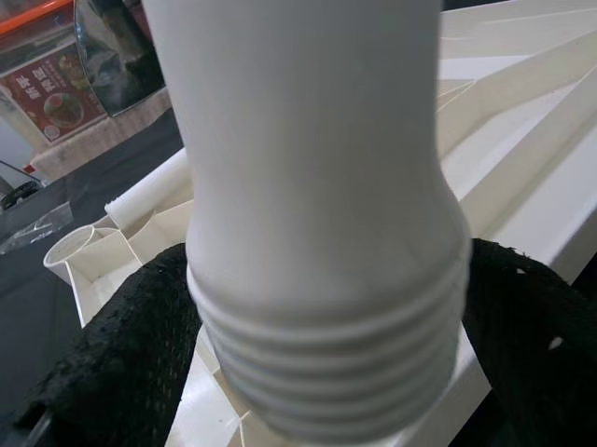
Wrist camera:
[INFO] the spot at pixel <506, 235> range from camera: 18.9 cm.
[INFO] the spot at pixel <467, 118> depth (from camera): 28.3 cm.
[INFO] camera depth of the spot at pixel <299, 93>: 4.2 cm.
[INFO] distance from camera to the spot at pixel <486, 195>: 19.9 cm.
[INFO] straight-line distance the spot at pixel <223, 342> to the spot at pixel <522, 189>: 19.2 cm.
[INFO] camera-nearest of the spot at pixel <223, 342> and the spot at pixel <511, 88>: The spot at pixel <223, 342>.
